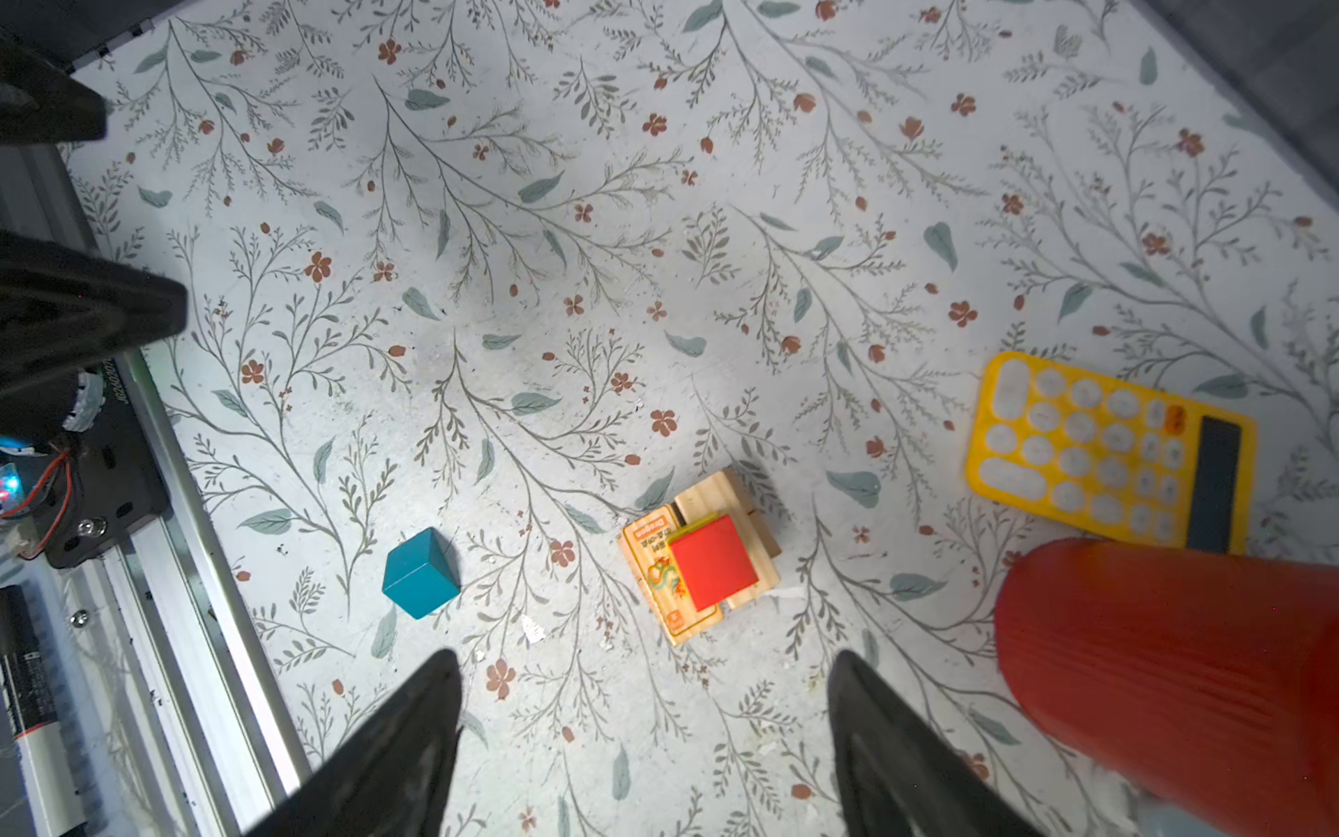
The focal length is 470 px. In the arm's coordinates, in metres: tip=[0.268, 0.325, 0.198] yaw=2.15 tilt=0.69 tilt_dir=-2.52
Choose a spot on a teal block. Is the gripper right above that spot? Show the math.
Teal block: pixel (420, 585)
Spot straight below the gripper: (651, 584)
Gap right in the picture ≈ -0.132 m
Gap up in the picture ≈ -0.004 m
Picture right, in the arm's axes = (cos(yaw), sin(yaw)) = (cos(2.15), sin(2.15)) = (-0.547, 0.837)
Picture up, in the arm's axes = (-sin(yaw), cos(yaw)) = (-0.837, -0.547)
Move = gap right * picture right + gap up * picture up = -0.132 * (-0.547, 0.837) + (-0.004) * (-0.837, -0.547) = (0.076, -0.108) m
Target = tip + move = (0.268, 0.325) + (0.076, -0.108) = (0.344, 0.217) m
Distance to move = sqrt(0.076^2 + (-0.108)^2) = 0.132 m
Lined up (within 0.02 m)? 0.132 >= 0.02, so no
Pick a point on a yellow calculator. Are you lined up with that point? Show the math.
Yellow calculator: pixel (1104, 455)
Spot straight below the gripper: (651, 584)
Gap right in the picture ≈ 0.257 m
Gap up in the picture ≈ 0.062 m
Picture right, in the arm's axes = (cos(yaw), sin(yaw)) = (cos(2.15), sin(2.15)) = (-0.547, 0.837)
Picture up, in the arm's axes = (-sin(yaw), cos(yaw)) = (-0.837, -0.547)
Move = gap right * picture right + gap up * picture up = 0.257 * (-0.547, 0.837) + 0.062 * (-0.837, -0.547) = (-0.192, 0.181) m
Target = tip + move = (0.268, 0.325) + (-0.192, 0.181) = (0.076, 0.506) m
Distance to move = sqrt((-0.192)^2 + 0.181^2) = 0.264 m
Lined up (within 0.02 m)? 0.264 >= 0.02, so no
